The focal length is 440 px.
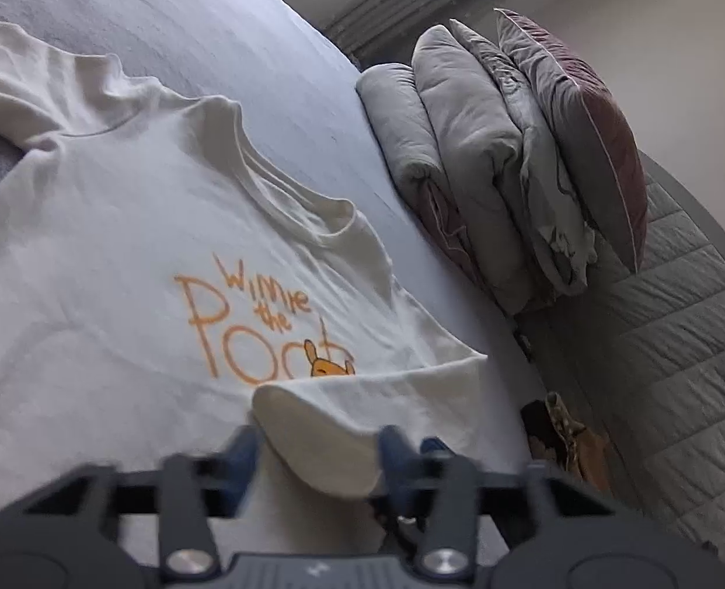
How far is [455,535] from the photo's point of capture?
66mm

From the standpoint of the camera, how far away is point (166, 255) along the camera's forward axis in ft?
0.675

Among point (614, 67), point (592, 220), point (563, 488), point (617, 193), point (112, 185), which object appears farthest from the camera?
point (614, 67)

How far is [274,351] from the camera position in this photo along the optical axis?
23.7 cm

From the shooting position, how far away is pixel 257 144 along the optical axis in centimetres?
37.6

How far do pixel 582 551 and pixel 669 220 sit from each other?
1.245 m

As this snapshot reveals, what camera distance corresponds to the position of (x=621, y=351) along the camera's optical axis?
845 millimetres

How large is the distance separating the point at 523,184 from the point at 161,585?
2.409 ft

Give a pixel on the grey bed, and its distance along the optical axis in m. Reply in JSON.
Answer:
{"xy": [182, 8], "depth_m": 0.436}

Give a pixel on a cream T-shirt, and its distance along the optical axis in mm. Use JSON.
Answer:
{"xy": [100, 271], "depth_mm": 164}

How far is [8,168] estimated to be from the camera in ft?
0.474

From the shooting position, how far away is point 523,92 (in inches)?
29.30

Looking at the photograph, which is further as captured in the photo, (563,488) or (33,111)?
(33,111)

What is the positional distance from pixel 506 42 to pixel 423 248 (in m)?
0.663

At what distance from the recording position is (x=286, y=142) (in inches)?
17.46

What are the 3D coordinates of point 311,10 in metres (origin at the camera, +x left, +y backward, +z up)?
(0.230, -1.981, 1.541)

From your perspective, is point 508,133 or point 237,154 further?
point 508,133

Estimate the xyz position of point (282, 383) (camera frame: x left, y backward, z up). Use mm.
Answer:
(35, -189, -40)

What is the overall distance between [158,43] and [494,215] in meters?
0.607
